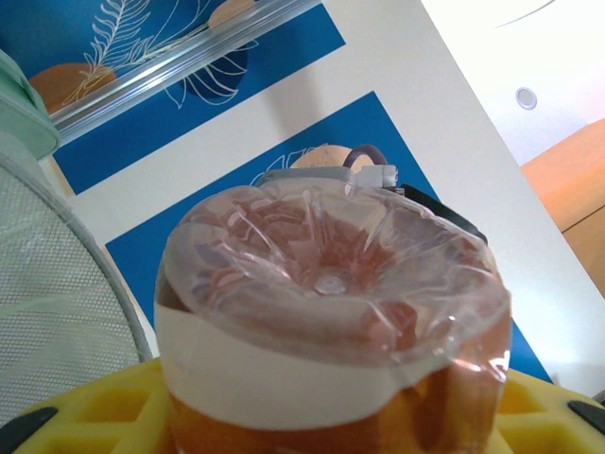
- Give me the range from the camera to point 337,39. Roughly is fine. Reply in plain English.
- 755 mm, roughly.
- Tell me if point 502,38 is farther away than point 201,177. Answer yes or no.
- Yes.
- the camera and point 42,281 less than 500 mm apart? Answer yes or no.
- Yes.
- How much farther off is point 539,340 than point 546,392? Roughly is fine. Reply in plain English.
- Point 539,340 is 684 mm farther back.
- What is the distance between the camera and point 151,256? Roughly is fine. Reply in plain English.
- Depth: 713 mm.
- In three-dimensional space, how far apart are point 151,256 and point 42,281? Roughly is fine. Reply in plain English.
- About 423 mm, straight-line.
